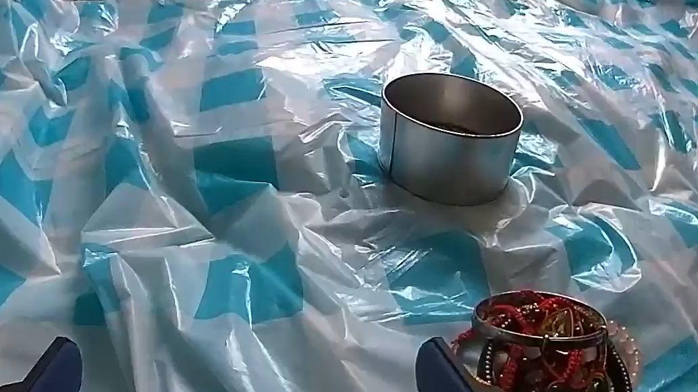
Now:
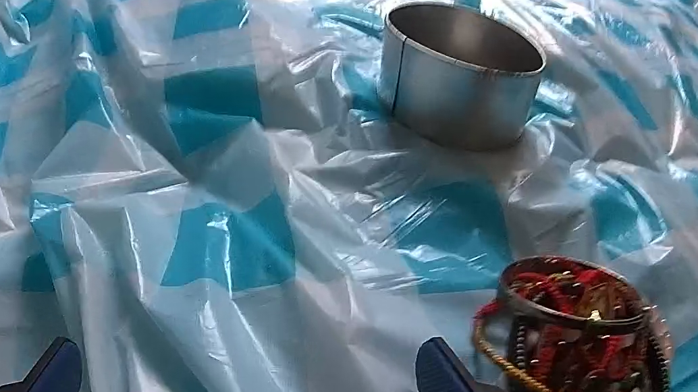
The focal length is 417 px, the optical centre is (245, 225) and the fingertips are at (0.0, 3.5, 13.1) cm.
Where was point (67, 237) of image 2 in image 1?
[117, 280]
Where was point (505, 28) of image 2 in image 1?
[492, 90]
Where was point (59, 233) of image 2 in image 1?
[109, 276]
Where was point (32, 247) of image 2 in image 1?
[81, 288]
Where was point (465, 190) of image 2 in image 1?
[449, 239]
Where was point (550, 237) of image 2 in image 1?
[524, 274]
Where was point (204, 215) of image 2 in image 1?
[229, 264]
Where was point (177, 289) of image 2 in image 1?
[207, 321]
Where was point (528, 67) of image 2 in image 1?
[507, 128]
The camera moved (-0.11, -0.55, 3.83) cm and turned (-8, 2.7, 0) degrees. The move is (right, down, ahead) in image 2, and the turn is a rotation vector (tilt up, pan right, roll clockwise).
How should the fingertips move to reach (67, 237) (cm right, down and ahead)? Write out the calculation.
Same point in image 1: (117, 280)
Lens distortion: too large to triangulate
Depth by eye ≈ 15.7 cm
Right of the camera ≈ -7.2 cm
Down from the camera ≈ 0.5 cm
From the fingertips = (right, down, depth) - fingertips = (-7.2, 0.5, 15.7) - (0.0, 3.5, 13.1) = (-7.2, -3.0, 2.6) cm
Between the fingers? no
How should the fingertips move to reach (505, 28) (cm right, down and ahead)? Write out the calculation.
Same point in image 1: (492, 90)
Lens distortion: too large to triangulate
Depth by eye ≈ 20.7 cm
Right of the camera ≈ 16.7 cm
Down from the camera ≈ -12.7 cm
From the fingertips = (right, down, depth) - fingertips = (16.7, -12.7, 20.7) - (0.0, 3.5, 13.1) = (16.7, -16.2, 7.6) cm
Between the fingers? no
